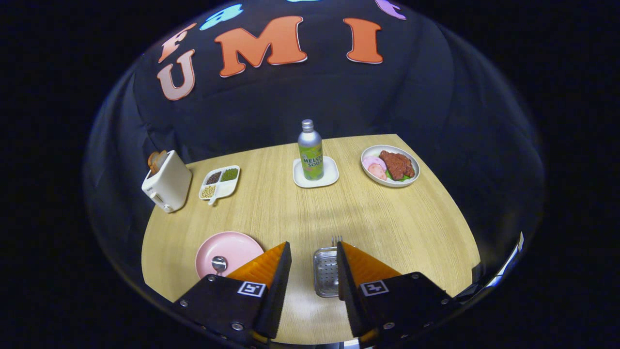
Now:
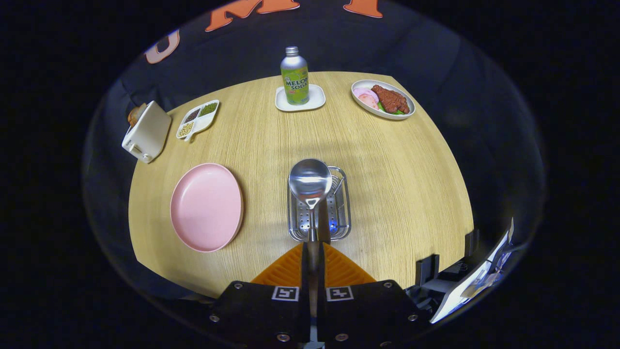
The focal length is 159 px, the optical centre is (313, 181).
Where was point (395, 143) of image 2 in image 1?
[402, 210]
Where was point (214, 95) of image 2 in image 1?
[233, 158]
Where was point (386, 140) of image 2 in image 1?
[395, 208]
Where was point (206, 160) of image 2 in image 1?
[231, 227]
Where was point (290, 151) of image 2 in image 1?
[310, 226]
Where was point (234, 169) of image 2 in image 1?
[259, 239]
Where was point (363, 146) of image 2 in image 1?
[374, 218]
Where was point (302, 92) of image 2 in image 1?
[318, 169]
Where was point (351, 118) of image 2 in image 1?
[362, 191]
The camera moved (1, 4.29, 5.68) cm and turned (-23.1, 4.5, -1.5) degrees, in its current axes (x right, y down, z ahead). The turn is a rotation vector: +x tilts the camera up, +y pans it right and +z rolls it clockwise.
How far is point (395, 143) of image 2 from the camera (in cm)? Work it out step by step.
In image 1: (402, 210)
Lens distortion: too large to triangulate
Depth ≈ 33.9 cm
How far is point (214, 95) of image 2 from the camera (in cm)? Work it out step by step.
In image 1: (233, 158)
Lens distortion: too large to triangulate
Depth ≈ 47.7 cm
